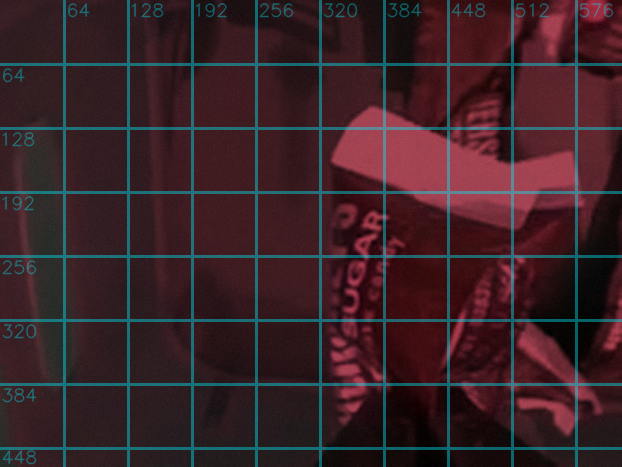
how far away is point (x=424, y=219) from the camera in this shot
~10.8 cm
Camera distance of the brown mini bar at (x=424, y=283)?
~10.5 cm
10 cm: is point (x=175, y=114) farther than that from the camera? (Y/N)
Y
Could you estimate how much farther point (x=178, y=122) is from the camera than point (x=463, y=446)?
~13.9 cm
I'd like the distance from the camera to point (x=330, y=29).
~21.4 cm
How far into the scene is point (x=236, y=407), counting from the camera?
~24.2 cm
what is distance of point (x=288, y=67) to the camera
~21.8 cm
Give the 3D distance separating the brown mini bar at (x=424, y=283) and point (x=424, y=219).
~0.8 cm
